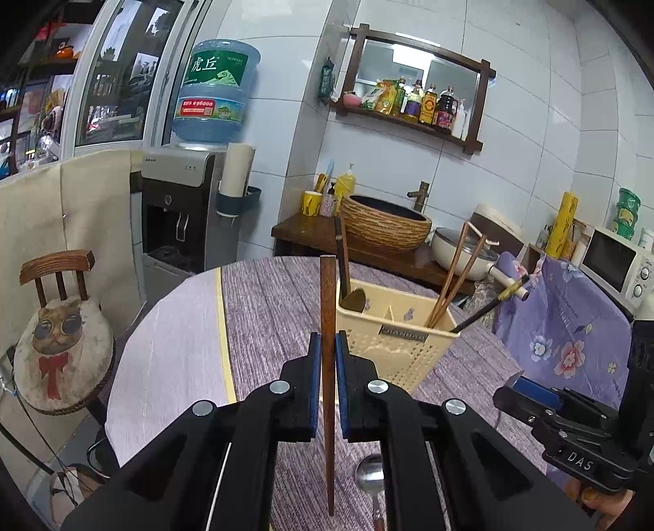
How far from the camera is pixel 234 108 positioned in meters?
0.652

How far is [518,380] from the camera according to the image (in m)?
0.152

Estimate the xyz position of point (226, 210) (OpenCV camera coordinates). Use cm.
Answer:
(-31.9, -20.3, 72.8)

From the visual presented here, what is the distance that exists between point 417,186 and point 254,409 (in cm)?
126.7

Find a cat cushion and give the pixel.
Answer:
(61,339)

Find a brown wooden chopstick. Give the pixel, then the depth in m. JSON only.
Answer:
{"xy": [327, 310], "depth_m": 0.112}

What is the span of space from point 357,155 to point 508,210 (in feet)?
2.845

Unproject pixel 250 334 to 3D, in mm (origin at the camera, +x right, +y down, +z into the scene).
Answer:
(-125, 98, 384)

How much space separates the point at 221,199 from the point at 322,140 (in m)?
0.684

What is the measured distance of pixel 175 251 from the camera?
0.843m

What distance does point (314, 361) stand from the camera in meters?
0.090

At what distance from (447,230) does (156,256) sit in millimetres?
1160

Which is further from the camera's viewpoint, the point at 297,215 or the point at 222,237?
the point at 297,215

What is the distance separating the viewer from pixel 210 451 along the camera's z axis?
0.158ft

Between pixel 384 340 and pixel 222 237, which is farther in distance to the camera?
pixel 222 237

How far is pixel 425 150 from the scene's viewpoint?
1057mm

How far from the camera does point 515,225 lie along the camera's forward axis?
936 mm

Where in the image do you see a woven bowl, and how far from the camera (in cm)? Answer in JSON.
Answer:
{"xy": [386, 222], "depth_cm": 82.9}

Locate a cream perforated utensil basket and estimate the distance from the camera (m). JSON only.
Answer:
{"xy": [398, 347], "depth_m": 0.251}

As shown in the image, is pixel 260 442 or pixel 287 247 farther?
pixel 287 247

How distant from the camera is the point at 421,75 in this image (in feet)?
2.917
